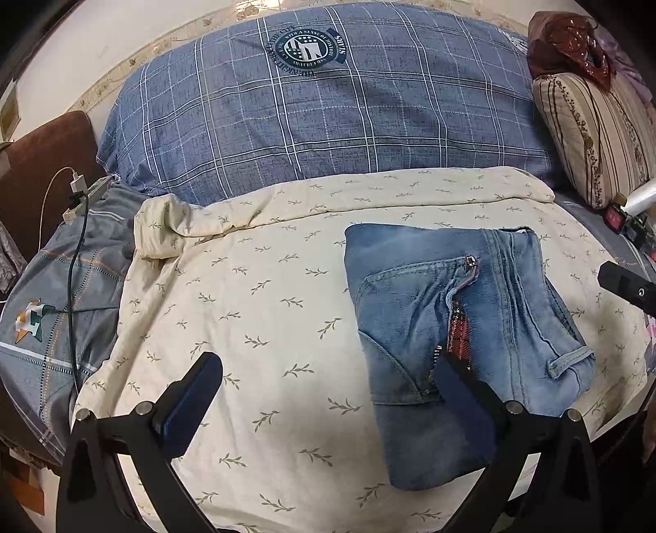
| the cream leaf-print quilt near (266, 312) depth (from camera) (inches) | 10 |
| camera range gap the blue plaid pillow near (328, 106) over point (504, 286) (inches) | 9 |
| camera depth of the folded blue denim pants near (459, 327) (inches) | 6 |
| range to point (343, 92) (inches) | 15 |
| point (429, 331) depth from viewpoint (inches) | 6 |
| front-most of point (389, 71), point (466, 306) | point (466, 306) |
